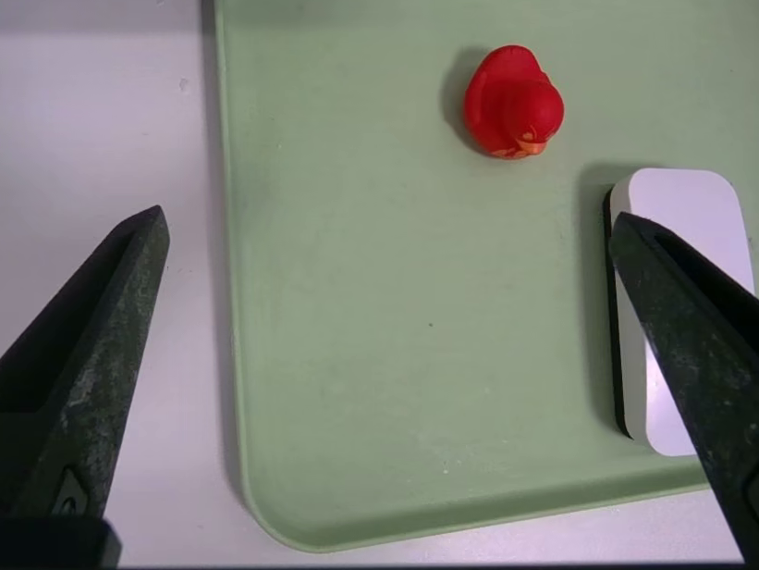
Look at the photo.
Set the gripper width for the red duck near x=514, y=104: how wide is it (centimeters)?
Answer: 4.1 centimeters.
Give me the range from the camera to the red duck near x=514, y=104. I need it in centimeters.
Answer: 25.4 centimeters.
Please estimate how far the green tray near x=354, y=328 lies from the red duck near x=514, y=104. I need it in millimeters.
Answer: 118 millimeters.
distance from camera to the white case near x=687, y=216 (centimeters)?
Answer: 27.2 centimeters.
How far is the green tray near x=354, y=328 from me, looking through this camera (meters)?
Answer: 0.262 meters.
